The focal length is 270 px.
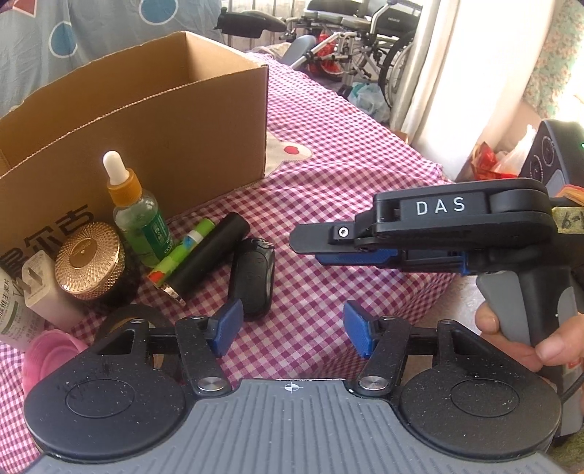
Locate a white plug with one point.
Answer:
(40, 292)

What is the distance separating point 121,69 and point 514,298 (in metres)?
0.41

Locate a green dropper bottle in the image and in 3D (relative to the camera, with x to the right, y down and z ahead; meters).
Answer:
(141, 215), at (-0.091, -0.015, 0.146)

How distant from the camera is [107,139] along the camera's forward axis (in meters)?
0.13

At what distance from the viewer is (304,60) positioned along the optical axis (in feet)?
2.76

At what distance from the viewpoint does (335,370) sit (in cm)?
17.1

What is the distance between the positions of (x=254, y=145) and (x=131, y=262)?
5.05 inches

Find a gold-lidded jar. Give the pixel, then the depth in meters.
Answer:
[89,264], 0.133 meters

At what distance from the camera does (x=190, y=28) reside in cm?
103.8

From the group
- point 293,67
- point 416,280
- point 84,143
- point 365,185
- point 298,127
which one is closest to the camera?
point 84,143

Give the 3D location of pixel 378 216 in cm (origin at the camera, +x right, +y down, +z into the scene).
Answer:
(3.4, -1.0, 10.6)

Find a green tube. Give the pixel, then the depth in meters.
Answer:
(179,252), 0.177 meters

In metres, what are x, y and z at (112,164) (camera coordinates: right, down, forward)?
(-0.096, -0.040, 0.118)

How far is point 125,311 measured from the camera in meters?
0.15

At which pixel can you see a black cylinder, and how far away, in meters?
(210, 253), 0.174 meters

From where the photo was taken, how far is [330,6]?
40.74 inches

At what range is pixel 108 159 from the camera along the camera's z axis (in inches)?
4.57

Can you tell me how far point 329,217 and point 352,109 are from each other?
210 millimetres

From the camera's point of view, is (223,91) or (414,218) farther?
(223,91)

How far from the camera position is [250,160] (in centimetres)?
21.8

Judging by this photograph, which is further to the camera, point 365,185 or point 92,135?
point 365,185

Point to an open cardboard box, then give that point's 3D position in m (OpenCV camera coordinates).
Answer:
(153, 120), at (-0.085, -0.073, 0.140)

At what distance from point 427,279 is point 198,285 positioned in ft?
0.56
